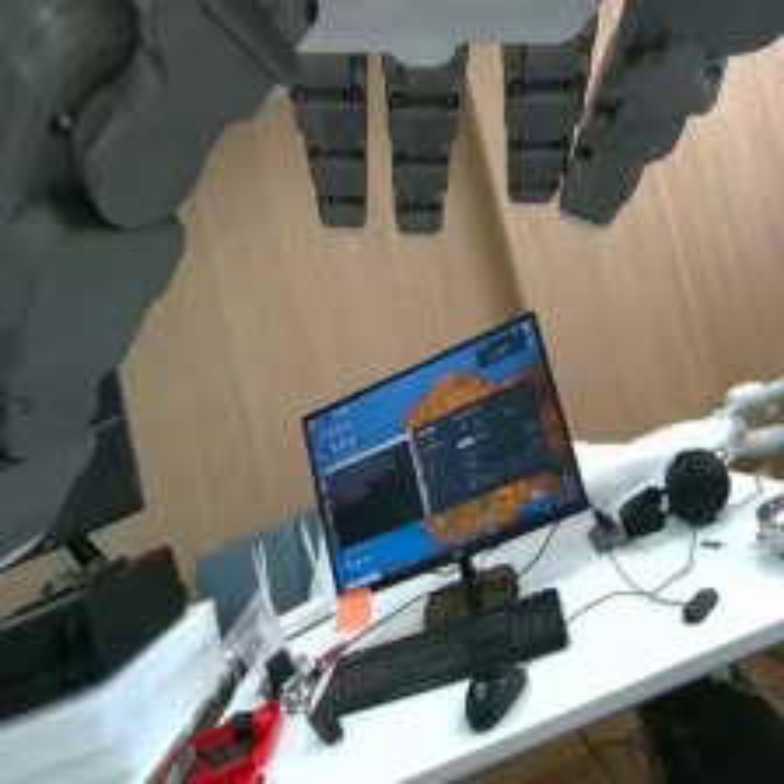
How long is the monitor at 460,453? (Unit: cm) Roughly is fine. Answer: roughly 55 cm
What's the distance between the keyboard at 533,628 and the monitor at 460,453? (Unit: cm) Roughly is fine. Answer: roughly 31 cm
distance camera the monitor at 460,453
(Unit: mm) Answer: roughly 1015 mm
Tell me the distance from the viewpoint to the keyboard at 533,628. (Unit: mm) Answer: roughly 787 mm
